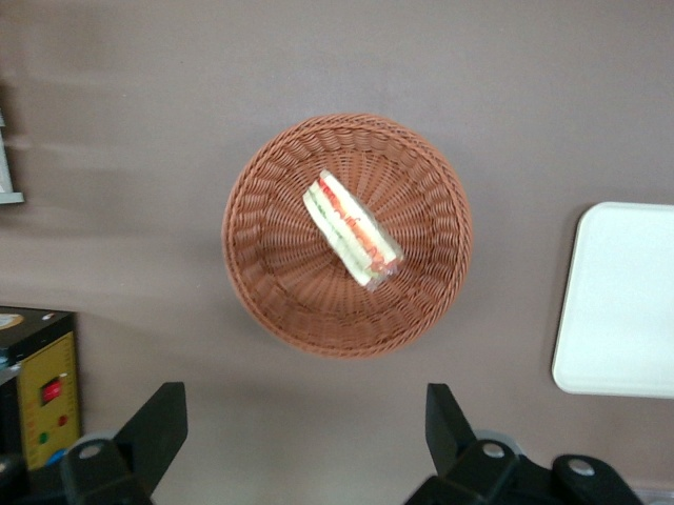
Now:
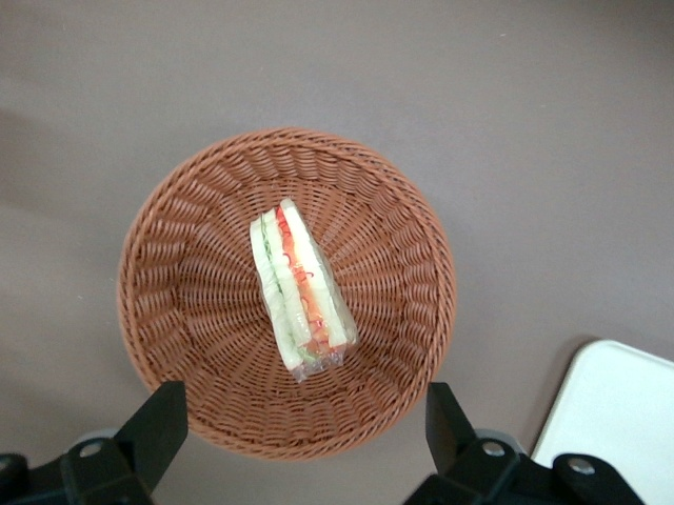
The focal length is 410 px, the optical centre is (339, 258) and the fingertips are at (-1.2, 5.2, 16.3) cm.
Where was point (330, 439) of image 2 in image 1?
[404, 332]
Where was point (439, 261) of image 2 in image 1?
[448, 182]
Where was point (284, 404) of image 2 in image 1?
[365, 319]
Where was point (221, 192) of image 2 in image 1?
[274, 179]
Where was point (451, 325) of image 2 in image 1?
[470, 226]
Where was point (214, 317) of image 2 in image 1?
[296, 271]
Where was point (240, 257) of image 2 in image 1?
[302, 223]
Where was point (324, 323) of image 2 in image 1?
[378, 249]
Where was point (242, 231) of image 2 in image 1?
[298, 204]
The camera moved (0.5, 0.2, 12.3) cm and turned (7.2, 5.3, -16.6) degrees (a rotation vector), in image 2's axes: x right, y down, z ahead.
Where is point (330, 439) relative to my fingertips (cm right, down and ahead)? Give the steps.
Match in image 1: (404, 332)
Lens distortion: small
Corrected for the turn = (404, 332) rotated by (-7.2, -5.3, 16.6) degrees = (336, 396)
Shift in y = 396 - 439 = -43 px
Pixels from centre = 396 - 258 = 138 px
Depth = (focal length · move down - pixels from centre · move ahead) / shift = (410 · 0.2 - 138 · 12.3) / (-43) = (82 - 1697.4) / (-43) = -1615.4 / (-43) = 37.6 cm
Right of the camera ≈ -0.9 cm
Down from the camera ≈ 16.8 cm
Offset = (right, down, depth) - fingertips = (-0.9, 16.8, 37.6) - (-1.2, 5.2, 16.3) = (0.3, 11.6, 21.3) cm
Between the fingers? no
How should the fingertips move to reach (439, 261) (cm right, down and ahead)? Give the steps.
Match in image 1: (448, 182)
Lens distortion: small
Corrected for the turn = (448, 182) rotated by (-7.2, -5.3, 16.6) degrees = (417, 262)
Shift in x = 417 - 439 = -22 px
Pixels from centre = 417 - 339 = 78 px
Depth = (focal length · move right - pixels from centre · move ahead) / shift = (410 · 0.5 - 78 · 12.3) / (-22) = (205 - 959.4) / (-22) = -754.4 / (-22) = 34.3 cm
Right of the camera = (x - centre x) · depth / focal length = (439 - 339) · 34.3 / 410 = 8.4 cm
Down from the camera = (y - centre y) · depth / focal length = (261 - 258) · 34.3 / 410 = 0.3 cm
Offset = (right, down, depth) - fingertips = (8.4, 0.3, 34.3) - (-1.2, 5.2, 16.3) = (9.6, -4.9, 18.0) cm
Between the fingers? no
